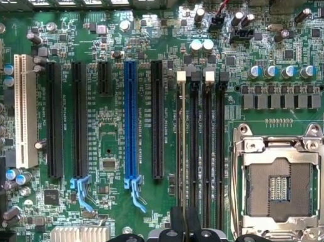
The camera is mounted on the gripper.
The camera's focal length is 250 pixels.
The depth of the motherboard @ (x=110, y=138) is 7.8 in.
Measured from the camera, the CPU socket @ (x=278, y=188) is 7.6 in away.
From where the picture was taken, the surface at (x=76, y=69) is about 7.5 in away.
Seen from the camera, the surface at (x=108, y=136) lies at a depth of 7.8 in.
Going straight from the motherboard @ (x=110, y=138) to the CPU socket @ (x=278, y=188) covers 5.5 in.
The distance from the camera to the surface at (x=48, y=202) is 7.9 in.
In camera coordinates, the surface at (x=107, y=32) has a depth of 7.7 in.
